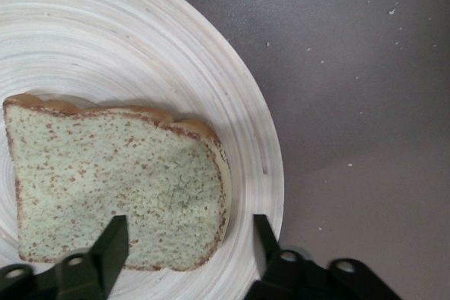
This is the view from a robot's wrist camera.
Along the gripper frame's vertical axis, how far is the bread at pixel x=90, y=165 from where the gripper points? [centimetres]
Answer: Move 2.8 centimetres up.
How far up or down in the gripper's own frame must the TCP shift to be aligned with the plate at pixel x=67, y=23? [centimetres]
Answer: Move the gripper 11.4 centimetres up.
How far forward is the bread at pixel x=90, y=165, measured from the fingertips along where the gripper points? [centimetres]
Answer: The bread at pixel x=90, y=165: 2.5 centimetres.
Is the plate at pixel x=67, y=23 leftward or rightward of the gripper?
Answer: Left, no doubt.
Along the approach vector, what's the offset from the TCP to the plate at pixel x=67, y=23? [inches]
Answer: Around 0.8 inches to go.
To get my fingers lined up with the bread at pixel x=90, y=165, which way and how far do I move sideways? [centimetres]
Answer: It comes to 6.4 centimetres left.
